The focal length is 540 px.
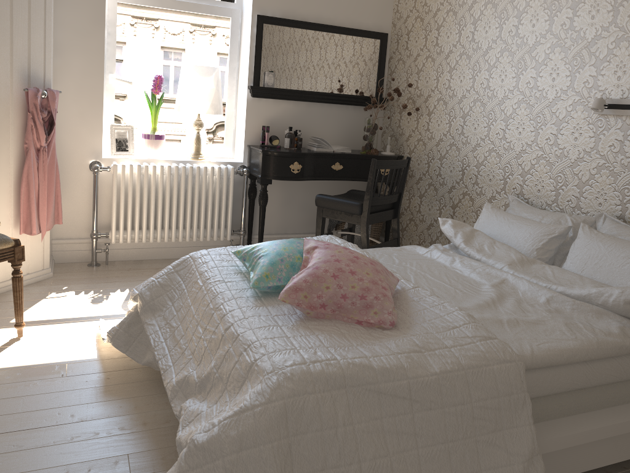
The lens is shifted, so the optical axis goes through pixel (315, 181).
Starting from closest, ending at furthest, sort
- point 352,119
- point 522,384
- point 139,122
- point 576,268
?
1. point 522,384
2. point 576,268
3. point 139,122
4. point 352,119

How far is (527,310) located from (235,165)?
2469 mm

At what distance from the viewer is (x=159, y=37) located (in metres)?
3.80

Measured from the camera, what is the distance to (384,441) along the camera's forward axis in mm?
1289

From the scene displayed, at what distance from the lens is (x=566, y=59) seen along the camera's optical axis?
2698 millimetres

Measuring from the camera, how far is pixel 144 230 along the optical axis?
11.7 ft

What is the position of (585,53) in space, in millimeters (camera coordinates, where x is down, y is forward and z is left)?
(-611, 2597, -1294)

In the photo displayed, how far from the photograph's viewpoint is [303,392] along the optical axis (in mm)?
1258

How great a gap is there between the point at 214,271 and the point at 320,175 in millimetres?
1840

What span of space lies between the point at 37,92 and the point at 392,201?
2.14 meters

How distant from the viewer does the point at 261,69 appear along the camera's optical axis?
3866 millimetres

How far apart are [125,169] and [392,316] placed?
2.44m

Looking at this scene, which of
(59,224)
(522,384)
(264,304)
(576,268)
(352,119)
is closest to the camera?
(522,384)

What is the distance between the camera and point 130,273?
3.43 meters

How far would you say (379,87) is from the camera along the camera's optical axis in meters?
3.90

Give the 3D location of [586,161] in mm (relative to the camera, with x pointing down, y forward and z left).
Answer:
(-96, 2585, -1291)

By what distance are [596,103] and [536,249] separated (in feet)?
2.30

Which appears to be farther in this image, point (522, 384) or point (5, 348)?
point (5, 348)

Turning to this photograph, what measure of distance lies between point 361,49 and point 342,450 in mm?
3342

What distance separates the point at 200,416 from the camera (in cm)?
142

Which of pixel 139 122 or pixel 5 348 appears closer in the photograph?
pixel 5 348

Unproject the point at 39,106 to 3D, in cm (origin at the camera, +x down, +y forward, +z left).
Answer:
(-41, 295, 150)

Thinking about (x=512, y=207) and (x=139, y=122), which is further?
(x=139, y=122)
